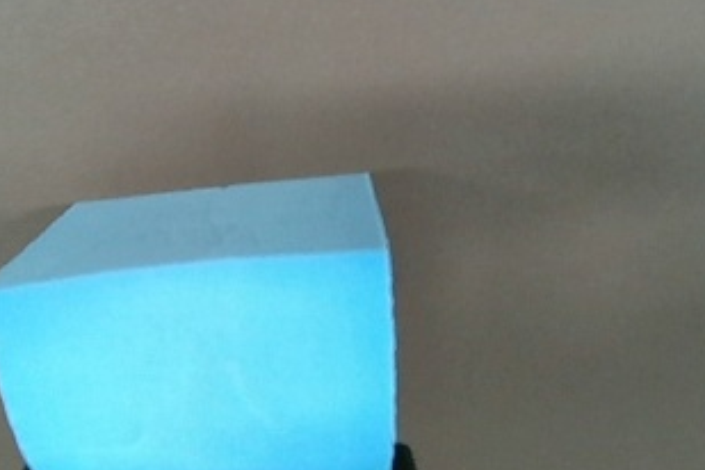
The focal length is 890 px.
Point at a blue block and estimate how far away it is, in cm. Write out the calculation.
Location: (195, 341)
Edges: (12, 427), (394, 392)
Apparent size = √((394 - 12)² + (427 - 392)²) = 384 px
Actual size ≈ 5.5 cm
Depth = focal length · actual size / apparent size = 890 · 5.5 / 384 = 12.7 cm
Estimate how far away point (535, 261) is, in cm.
21.3
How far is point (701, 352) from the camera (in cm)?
21.9
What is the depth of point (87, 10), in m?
0.197
